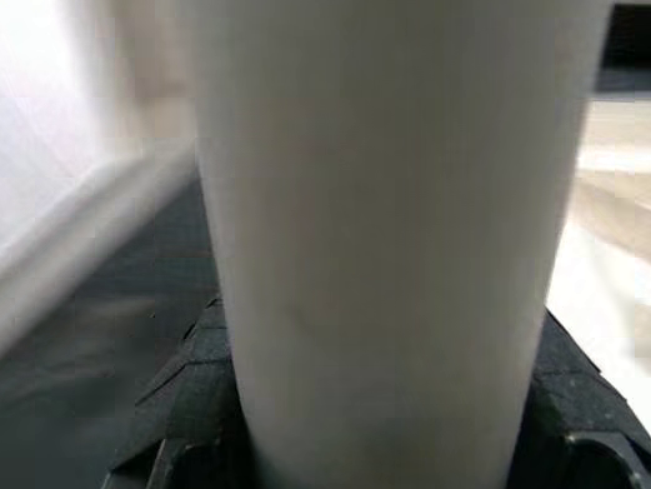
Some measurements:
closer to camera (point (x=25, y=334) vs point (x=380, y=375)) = point (x=380, y=375)
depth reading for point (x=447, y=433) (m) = 0.056
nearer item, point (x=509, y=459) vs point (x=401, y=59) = point (x=401, y=59)
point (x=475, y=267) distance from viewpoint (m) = 0.053
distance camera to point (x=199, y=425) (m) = 0.061
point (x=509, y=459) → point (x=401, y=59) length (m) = 0.052
